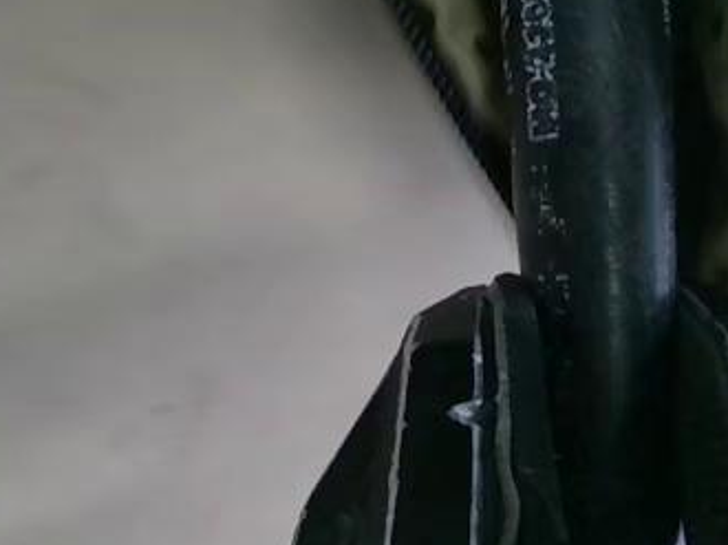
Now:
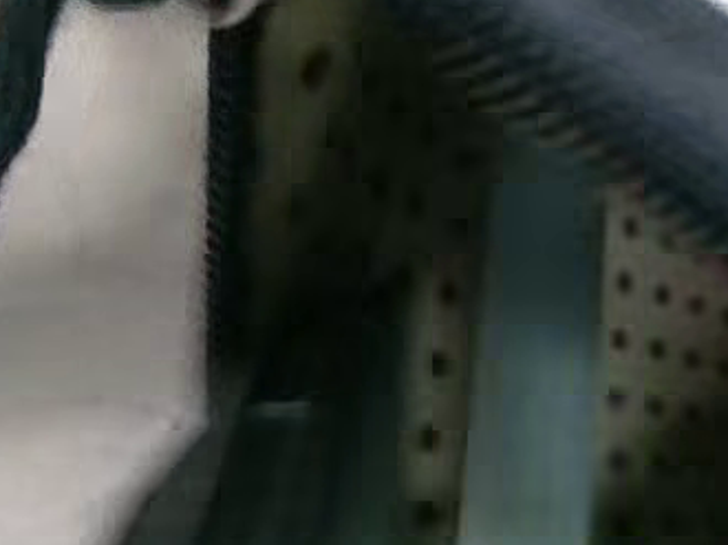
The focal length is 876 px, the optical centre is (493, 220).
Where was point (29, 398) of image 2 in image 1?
out of view
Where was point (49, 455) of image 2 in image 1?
out of view
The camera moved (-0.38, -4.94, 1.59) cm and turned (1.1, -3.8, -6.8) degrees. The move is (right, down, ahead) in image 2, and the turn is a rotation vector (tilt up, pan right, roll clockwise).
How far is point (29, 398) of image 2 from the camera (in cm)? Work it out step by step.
Match in image 1: out of view, so can't triangulate
Depth ≈ 10.3 cm
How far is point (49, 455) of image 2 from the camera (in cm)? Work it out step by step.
Match in image 1: out of view, so can't triangulate
Depth ≈ 10.6 cm
